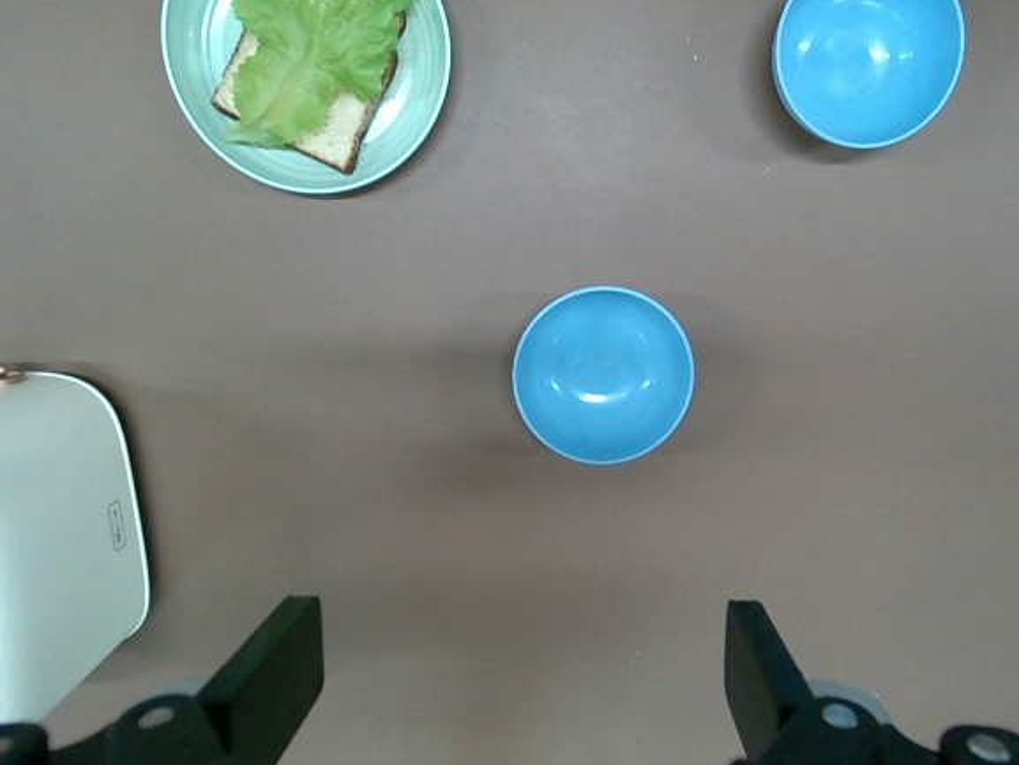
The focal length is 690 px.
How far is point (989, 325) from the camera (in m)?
0.562
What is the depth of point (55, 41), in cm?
48.7
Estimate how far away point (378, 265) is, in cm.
53.0
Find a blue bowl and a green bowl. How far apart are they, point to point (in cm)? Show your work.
Blue bowl: at (869, 46), depth: about 50.9 cm
Green bowl: at (202, 29), depth: about 48.0 cm
Offset across the image: about 48.5 cm
Depth offset = 50.9 - 48.0 = 2.9 cm
Distance = sqrt(offset across the image^2 + depth offset^2) = sqrt(48.5^2 + 2.9^2) = 48.6 cm
